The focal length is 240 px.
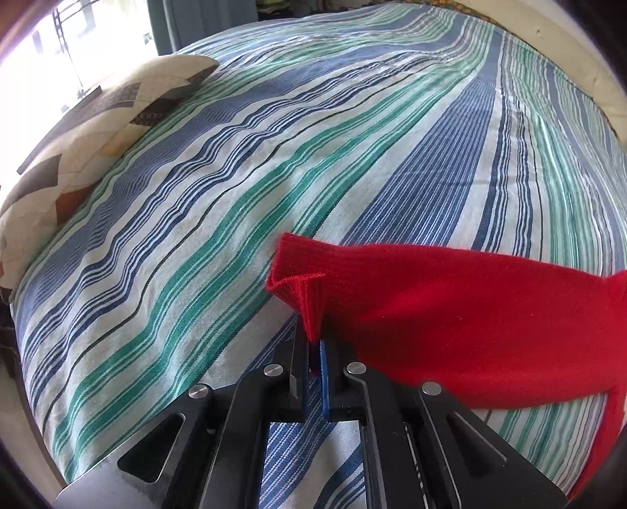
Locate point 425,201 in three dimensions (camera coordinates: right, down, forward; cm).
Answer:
(7.0, -3.4, 13.3)

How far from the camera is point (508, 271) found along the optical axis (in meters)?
0.098

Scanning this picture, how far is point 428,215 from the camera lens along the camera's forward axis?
0.418ft

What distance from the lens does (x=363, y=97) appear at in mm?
207

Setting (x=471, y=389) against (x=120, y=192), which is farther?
(x=120, y=192)

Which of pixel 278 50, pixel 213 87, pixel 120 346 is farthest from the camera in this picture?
pixel 278 50

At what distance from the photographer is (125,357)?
0.313 ft

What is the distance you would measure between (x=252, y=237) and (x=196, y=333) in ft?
0.186

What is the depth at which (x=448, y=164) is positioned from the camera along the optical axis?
0.152m

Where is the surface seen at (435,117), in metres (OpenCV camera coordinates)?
(0.126, -0.141, 0.189)

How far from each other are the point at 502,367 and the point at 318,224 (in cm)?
12.1

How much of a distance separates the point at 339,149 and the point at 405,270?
10.0 centimetres

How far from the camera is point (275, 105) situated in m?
0.190

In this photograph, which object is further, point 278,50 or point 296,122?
point 278,50

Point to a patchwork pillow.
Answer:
(90, 145)

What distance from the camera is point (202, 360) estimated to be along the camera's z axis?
0.096m

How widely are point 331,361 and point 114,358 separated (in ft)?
0.389

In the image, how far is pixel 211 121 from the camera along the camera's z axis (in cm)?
18.4
